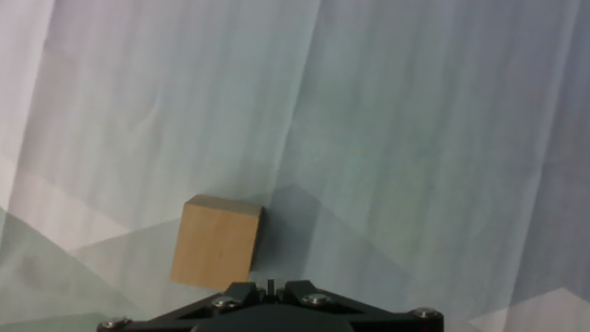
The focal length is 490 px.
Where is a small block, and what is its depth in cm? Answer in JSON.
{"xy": [217, 233], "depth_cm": 36.8}
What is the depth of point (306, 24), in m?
0.42
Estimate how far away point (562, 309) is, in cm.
43.9
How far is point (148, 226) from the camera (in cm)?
42.4
